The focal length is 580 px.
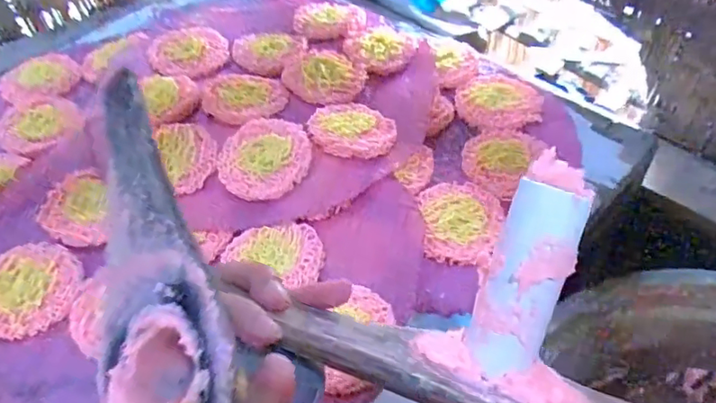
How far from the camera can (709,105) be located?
2.239 feet

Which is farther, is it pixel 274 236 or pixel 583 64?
pixel 583 64

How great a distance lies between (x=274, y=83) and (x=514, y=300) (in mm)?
380

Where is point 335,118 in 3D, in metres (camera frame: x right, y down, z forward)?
(-0.021, -0.075, 0.519)

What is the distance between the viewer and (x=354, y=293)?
1.371 ft

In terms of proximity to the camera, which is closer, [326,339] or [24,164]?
[326,339]

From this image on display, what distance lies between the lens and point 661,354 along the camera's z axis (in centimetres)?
56.7

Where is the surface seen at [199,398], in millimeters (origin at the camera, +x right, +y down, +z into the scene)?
(-54, 68, 197)

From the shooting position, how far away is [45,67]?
564mm

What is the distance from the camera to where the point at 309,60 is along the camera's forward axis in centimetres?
57.4

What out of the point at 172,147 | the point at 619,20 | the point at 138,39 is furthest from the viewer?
the point at 619,20

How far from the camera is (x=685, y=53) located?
67.6 cm

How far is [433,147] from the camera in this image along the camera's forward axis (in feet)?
1.720

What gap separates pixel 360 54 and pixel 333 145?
0.494 feet

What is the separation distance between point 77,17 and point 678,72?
83.4 cm

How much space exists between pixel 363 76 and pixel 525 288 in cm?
37.7

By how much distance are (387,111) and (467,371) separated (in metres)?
0.338

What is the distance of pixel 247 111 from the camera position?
518 millimetres

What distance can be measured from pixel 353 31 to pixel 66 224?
0.350m

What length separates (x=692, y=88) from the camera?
2.258ft

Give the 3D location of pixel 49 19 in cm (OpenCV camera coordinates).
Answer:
(-45.8, -27.1, 85.6)

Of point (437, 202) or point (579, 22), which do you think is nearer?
point (437, 202)

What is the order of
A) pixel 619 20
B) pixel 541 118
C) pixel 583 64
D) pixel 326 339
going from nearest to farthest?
pixel 326 339 → pixel 541 118 → pixel 619 20 → pixel 583 64
